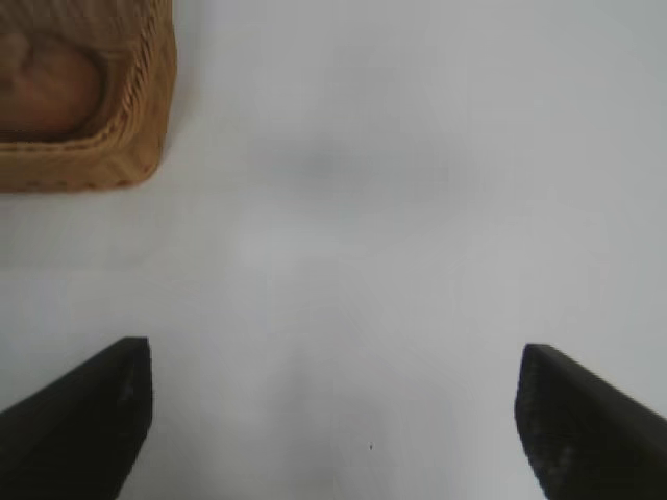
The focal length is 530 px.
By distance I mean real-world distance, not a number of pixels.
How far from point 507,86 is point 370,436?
275 millimetres

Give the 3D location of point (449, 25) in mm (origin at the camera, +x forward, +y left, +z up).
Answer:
(437, -91, 173)

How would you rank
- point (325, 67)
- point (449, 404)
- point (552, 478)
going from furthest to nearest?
point (325, 67) > point (449, 404) > point (552, 478)

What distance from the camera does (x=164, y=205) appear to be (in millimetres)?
376

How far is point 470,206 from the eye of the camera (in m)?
0.366

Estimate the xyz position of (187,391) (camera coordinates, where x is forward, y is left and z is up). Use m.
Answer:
(0.317, 0.088, -0.090)

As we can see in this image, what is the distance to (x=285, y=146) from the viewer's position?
394 millimetres

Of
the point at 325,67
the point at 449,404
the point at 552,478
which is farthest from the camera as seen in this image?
the point at 325,67

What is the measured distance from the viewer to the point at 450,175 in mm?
378

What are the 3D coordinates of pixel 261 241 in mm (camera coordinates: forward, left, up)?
(361, 51, -2)

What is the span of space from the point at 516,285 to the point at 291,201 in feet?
0.524

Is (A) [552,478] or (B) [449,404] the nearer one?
(A) [552,478]

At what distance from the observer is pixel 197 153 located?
15.51 inches

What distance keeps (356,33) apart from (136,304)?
0.888ft

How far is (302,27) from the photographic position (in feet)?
1.447

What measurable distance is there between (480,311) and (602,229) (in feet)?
0.336

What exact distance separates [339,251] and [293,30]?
20.2cm

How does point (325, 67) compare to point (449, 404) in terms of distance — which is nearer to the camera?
point (449, 404)

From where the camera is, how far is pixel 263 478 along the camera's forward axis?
0.294 m

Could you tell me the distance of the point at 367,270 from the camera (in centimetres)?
34.8

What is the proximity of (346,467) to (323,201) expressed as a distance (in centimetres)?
17.1

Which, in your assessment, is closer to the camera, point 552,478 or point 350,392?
point 552,478

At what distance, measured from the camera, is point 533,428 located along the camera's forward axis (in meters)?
0.114
